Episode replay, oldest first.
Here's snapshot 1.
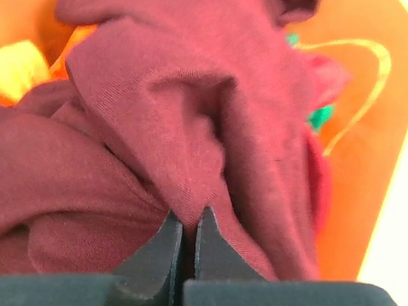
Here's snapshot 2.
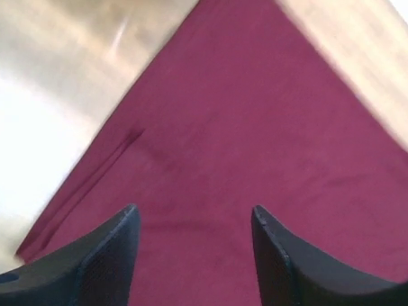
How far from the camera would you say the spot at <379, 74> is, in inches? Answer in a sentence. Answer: The spot at <379, 74> lies at roughly 18.5 inches from the camera.
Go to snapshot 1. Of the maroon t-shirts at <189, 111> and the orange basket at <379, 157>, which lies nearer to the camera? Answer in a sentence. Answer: Between the maroon t-shirts at <189, 111> and the orange basket at <379, 157>, the lens is nearest to the maroon t-shirts.
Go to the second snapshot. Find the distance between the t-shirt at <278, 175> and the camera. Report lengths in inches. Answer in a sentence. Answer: The picture puts the t-shirt at <278, 175> at a depth of 14.3 inches.
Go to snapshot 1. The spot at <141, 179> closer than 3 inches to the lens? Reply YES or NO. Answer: NO
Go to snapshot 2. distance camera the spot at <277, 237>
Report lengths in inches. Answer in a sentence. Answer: The camera is separated from the spot at <277, 237> by 4.1 inches.
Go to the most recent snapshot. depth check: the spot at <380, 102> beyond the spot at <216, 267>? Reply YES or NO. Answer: YES
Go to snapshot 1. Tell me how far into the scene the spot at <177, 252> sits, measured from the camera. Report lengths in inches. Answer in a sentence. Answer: Relative to the camera, the spot at <177, 252> sits at a depth of 3.7 inches.
